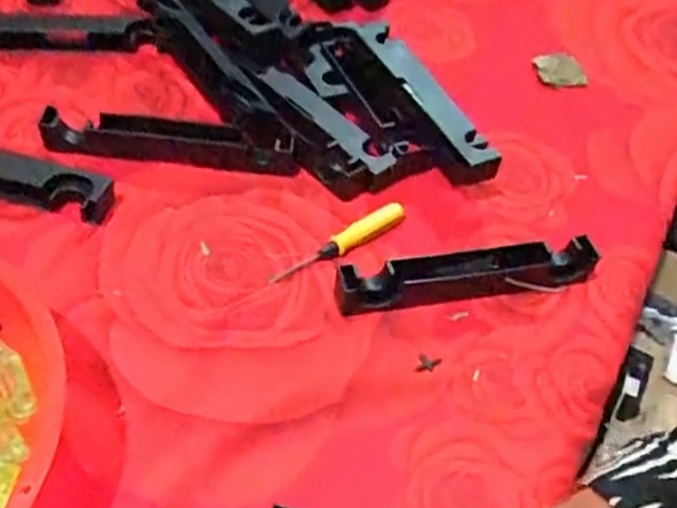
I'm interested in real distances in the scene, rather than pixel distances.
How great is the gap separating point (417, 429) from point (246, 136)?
0.27 meters

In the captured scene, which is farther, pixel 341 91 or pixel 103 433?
pixel 341 91

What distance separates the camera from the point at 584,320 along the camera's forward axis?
1.724 feet

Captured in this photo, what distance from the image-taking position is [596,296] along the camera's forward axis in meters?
0.54

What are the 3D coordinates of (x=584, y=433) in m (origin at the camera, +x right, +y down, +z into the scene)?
(0.158, 0.115, 0.451)

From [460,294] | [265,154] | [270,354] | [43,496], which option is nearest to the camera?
[43,496]

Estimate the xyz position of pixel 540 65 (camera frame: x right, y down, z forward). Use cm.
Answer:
(20.6, -19.3, 71.6)

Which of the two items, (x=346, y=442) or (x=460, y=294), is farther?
(x=460, y=294)

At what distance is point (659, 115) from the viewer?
0.75m

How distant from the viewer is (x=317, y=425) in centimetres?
41.6

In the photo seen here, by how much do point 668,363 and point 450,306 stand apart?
1.666ft

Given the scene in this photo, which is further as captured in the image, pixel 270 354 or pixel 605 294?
pixel 605 294

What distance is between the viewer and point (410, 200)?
1.873ft

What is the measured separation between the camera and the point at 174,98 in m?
0.64

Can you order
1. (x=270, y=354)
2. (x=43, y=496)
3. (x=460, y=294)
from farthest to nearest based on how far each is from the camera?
(x=460, y=294)
(x=270, y=354)
(x=43, y=496)

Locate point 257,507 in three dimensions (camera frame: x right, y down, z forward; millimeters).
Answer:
(-44, 138, 382)

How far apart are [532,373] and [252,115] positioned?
291 millimetres

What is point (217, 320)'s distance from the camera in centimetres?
46.3

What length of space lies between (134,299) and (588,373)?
31.5 centimetres

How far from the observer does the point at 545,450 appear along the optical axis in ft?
1.44

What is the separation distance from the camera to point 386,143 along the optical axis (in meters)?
0.59

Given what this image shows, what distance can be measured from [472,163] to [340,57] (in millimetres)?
173

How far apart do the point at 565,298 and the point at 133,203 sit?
1.111 feet
